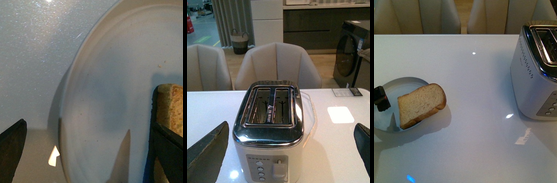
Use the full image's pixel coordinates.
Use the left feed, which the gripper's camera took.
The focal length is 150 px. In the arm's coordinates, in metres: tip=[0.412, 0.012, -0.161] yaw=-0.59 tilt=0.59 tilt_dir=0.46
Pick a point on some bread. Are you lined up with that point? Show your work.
Bread: pixel (181, 110)
Where the gripper would land: (81, 122)
Error right in the image: about 0.071 m
Error up in the image: about 0.010 m
Image right, in the arm's axes = (cos(yaw), sin(yaw)) = (cos(-0.59), sin(-0.59)) = (0.831, -0.556)
Image up, in the arm's axes = (-sin(yaw), cos(yaw)) = (0.556, 0.831)
Move = error right * image right + error up * image up = 0.071 * (0.831, -0.556) + 0.010 * (0.556, 0.831) = (0.065, -0.031) m
Goal = tip + move = (0.412, 0.012) + (0.065, -0.031) = (0.477, -0.019) m
Length of the move = sqrt(0.065^2 + (-0.031)^2) = 0.072 m
Lined up (within 0.02 m)? 0.072 >= 0.02, so no
